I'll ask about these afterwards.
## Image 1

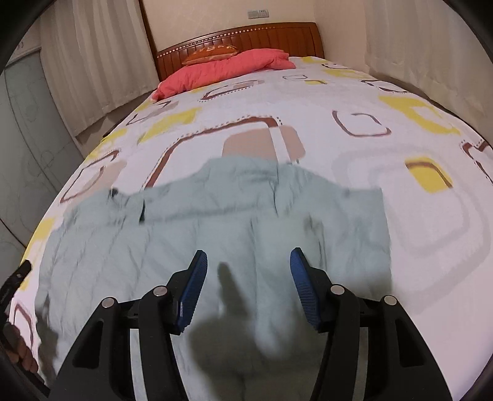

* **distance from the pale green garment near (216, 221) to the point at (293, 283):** 93 mm.
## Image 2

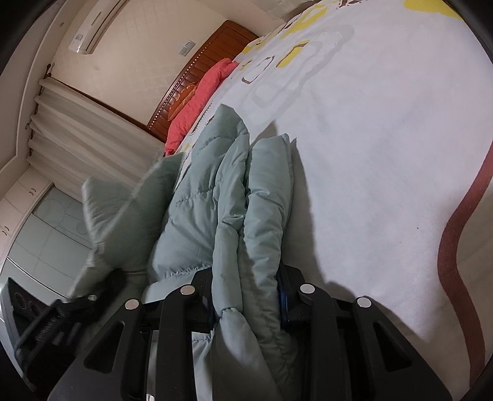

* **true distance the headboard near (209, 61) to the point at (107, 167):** 1511 mm.
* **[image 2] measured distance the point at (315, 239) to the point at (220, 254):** 50 mm.
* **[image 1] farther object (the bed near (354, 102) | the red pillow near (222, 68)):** The red pillow.
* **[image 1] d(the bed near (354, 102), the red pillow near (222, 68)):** 837 mm.
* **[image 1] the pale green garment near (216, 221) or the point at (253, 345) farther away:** The pale green garment near (216, 221).
